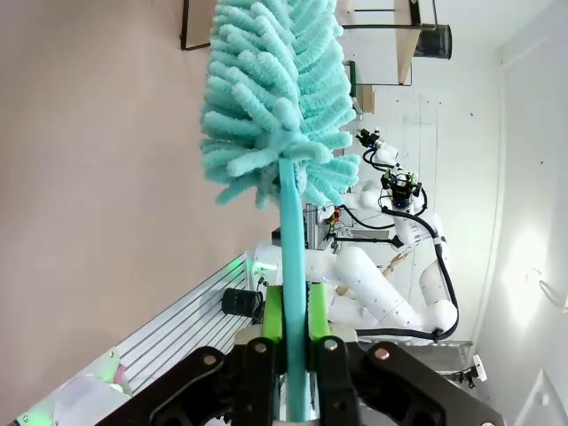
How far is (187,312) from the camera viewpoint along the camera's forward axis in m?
0.735

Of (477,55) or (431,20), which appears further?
(477,55)

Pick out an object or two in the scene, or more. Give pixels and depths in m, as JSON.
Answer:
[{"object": "duster", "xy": [276, 98], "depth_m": 0.136}]

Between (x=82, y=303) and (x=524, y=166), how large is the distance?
3465 mm

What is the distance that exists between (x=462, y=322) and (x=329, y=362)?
453.6 centimetres

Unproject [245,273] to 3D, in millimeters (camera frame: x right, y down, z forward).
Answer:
(-149, 156, 1048)

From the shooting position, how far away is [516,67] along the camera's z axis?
7.865ft

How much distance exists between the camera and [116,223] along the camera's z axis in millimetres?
334

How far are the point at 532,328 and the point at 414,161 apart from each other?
225.3cm

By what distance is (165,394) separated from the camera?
7.8 cm

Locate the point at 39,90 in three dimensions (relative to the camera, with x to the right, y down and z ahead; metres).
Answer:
(-0.229, -0.124, 0.209)

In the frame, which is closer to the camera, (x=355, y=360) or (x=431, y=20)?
(x=355, y=360)

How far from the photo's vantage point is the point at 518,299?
2.572 m

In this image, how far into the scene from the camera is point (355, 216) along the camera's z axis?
230.7 cm

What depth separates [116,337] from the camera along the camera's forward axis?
0.331m

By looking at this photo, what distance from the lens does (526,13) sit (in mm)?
1700

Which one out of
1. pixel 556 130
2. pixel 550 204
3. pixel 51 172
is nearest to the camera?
pixel 51 172

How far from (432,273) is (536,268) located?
2109 millimetres
